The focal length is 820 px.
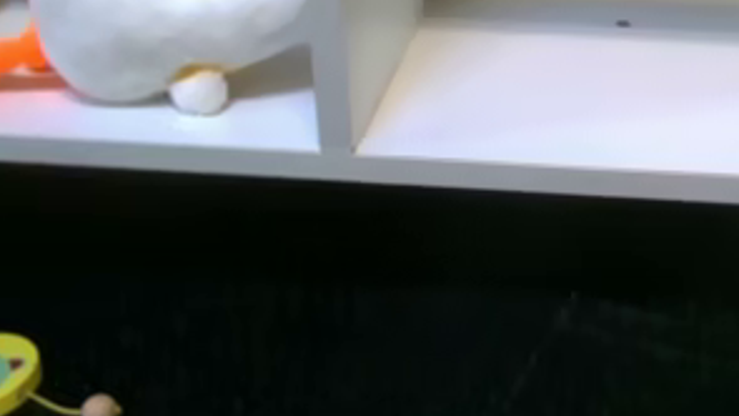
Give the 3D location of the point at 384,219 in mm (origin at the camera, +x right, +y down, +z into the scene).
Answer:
(10, 6, 445)

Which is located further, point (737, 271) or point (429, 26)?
point (429, 26)

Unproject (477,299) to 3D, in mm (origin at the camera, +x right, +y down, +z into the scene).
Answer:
(51, 43, 381)

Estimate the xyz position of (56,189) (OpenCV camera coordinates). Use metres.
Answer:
(-0.173, -0.011, 0.500)

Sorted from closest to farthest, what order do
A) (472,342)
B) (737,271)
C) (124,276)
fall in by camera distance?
1. (472,342)
2. (737,271)
3. (124,276)

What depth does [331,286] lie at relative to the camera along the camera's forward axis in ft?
1.307

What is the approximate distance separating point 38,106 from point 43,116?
0.040 feet

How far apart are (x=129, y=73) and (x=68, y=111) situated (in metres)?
0.035

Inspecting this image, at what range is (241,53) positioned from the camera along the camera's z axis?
1.128 feet

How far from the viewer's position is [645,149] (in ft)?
1.008

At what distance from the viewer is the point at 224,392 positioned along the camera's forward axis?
0.344 metres

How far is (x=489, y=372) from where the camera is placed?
0.339 metres

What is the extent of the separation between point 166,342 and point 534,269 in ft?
0.557

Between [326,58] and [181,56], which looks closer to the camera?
[326,58]

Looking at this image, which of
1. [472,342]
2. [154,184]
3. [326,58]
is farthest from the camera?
[154,184]

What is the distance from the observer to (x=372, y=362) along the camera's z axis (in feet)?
1.151

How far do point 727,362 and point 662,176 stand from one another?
9.5 centimetres

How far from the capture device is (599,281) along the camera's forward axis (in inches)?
15.10

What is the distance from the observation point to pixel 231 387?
0.346 m

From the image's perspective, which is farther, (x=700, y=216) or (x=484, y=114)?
(x=700, y=216)

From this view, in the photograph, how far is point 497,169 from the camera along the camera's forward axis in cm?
30.6

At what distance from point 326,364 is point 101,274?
5.29 inches

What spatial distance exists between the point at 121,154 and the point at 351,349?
4.78 inches
